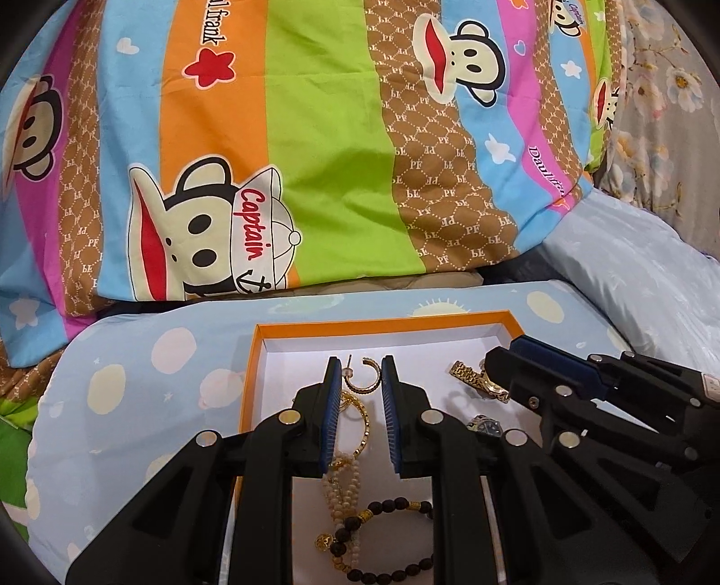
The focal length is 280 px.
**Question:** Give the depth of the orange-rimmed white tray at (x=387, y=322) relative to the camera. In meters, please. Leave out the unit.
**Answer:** 0.203

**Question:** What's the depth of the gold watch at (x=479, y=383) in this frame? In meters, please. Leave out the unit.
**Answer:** 0.184

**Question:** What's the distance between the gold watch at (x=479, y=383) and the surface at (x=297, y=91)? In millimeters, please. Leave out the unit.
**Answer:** 365

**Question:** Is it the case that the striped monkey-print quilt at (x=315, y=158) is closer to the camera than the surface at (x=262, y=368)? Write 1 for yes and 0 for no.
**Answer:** 0

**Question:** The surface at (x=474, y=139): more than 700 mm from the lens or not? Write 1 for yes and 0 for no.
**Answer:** 0

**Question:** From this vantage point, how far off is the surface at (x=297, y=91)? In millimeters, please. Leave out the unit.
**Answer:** 268

